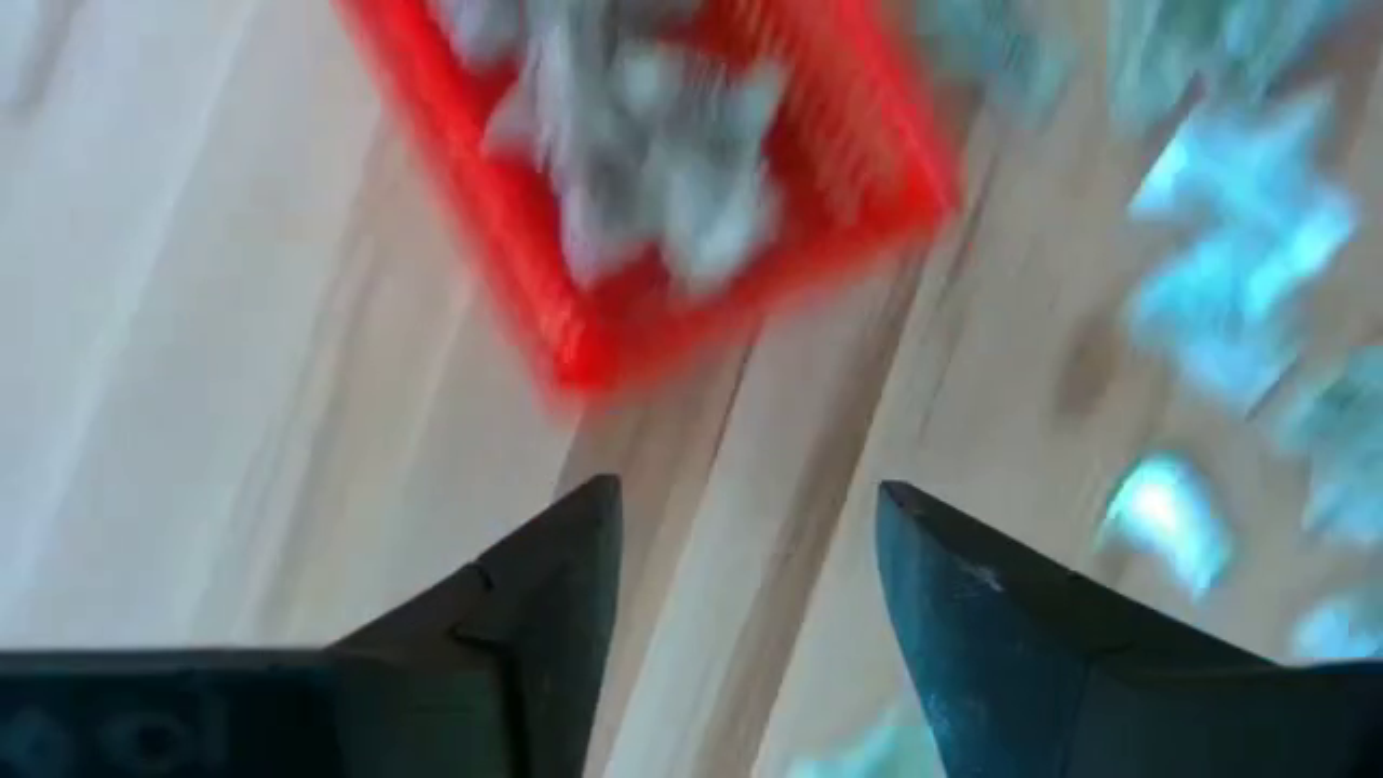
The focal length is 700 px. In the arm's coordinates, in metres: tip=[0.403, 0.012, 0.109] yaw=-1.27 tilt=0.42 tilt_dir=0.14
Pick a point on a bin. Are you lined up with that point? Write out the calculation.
Bin: at (647, 150)
Spot straight below the gripper: (706, 481)
Gap right in the picture ~ -0.018 m
Gap up in the picture ~ 0.093 m
Picture right, in the arm's axes = (cos(yaw), sin(yaw)) = (cos(-1.27), sin(-1.27)) = (0.296, -0.955)
Picture up, in the arm's axes = (-sin(yaw), cos(yaw)) = (0.955, 0.296)
Move = gap right * picture right + gap up * picture up = -0.018 * (0.296, -0.955) + 0.093 * (0.955, 0.296) = (0.083, 0.045) m
New position = tip + move = (0.403, 0.012) + (0.083, 0.045) = (0.486, 0.057) m
Length of the move = sqrt(0.083**2 + 0.045**2) = 0.094 m
Lined up (within 0.02 m)? 0.094 >= 0.02, so no
